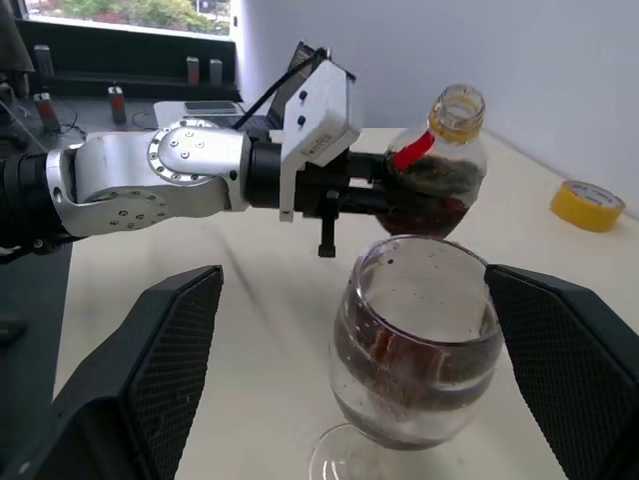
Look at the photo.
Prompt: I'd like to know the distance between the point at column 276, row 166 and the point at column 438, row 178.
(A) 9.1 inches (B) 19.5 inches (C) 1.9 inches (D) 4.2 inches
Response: D

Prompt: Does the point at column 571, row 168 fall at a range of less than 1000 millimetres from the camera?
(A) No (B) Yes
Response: B

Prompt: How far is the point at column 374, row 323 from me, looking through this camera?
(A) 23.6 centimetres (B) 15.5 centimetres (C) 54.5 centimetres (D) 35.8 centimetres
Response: B

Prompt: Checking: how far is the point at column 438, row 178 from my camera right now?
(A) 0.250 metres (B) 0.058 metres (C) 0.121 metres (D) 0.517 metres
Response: A

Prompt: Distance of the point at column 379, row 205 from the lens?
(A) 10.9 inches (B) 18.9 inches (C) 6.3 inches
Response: A

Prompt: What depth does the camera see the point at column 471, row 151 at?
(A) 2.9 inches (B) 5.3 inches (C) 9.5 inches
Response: C

